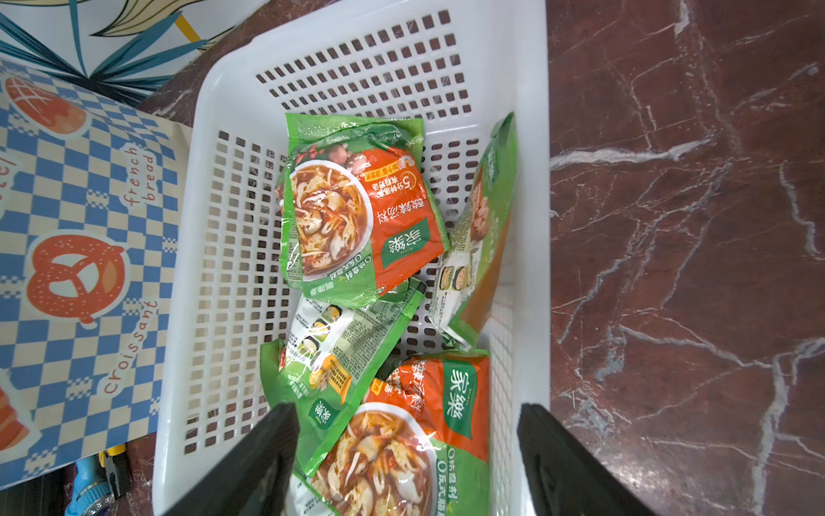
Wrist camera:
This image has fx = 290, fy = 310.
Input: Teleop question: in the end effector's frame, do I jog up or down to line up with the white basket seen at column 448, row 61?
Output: In the gripper's frame, pointing straight at the white basket seen at column 448, row 61 requires the gripper to move up.
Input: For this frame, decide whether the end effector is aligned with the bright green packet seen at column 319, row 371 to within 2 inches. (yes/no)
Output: No.
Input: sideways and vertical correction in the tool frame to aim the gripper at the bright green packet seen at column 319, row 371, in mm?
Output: Move the gripper 79 millimetres left and 117 millimetres down.
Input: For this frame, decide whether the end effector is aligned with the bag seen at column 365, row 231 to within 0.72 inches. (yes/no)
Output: No.
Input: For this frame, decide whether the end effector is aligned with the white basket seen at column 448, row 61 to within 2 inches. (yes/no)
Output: No.
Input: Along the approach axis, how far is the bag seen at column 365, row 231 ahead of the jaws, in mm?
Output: 150 millimetres in the pointing direction.
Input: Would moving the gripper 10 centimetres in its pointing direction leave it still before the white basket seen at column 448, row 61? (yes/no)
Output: Yes.
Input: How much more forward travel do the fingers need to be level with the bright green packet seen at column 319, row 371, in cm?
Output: Roughly 12.6 centimetres ahead of the tips.
